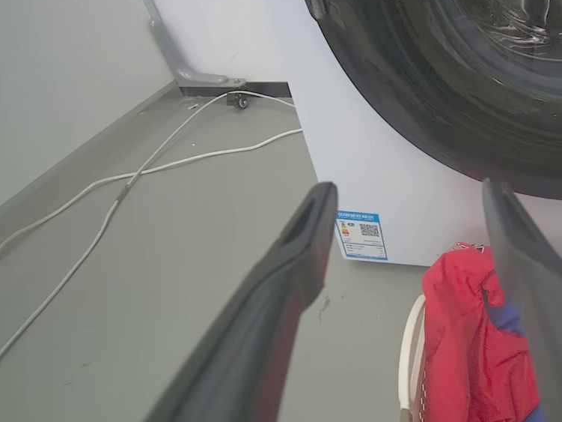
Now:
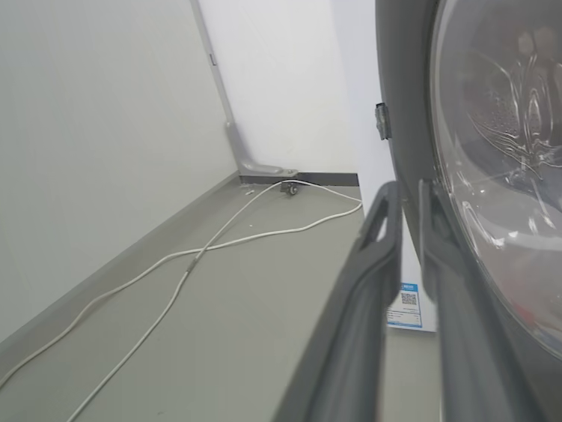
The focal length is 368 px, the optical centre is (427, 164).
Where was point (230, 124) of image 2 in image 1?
[155, 22]
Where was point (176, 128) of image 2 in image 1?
[82, 27]
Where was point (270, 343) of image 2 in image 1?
[213, 280]
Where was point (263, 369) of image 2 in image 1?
[205, 310]
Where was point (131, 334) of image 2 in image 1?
[53, 274]
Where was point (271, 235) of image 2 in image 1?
[216, 155]
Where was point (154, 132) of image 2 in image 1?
[51, 32]
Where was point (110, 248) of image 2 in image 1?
[18, 176]
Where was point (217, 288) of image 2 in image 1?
[153, 218]
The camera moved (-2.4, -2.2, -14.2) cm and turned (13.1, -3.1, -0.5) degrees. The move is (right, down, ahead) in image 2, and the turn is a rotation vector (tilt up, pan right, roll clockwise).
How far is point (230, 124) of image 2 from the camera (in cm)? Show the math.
In image 1: (155, 22)
Lens distortion: too large to triangulate
Depth by eye ≈ 124.5 cm
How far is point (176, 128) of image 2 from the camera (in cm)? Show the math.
In image 1: (82, 27)
Lens distortion: too large to triangulate
Depth by eye ≈ 104.9 cm
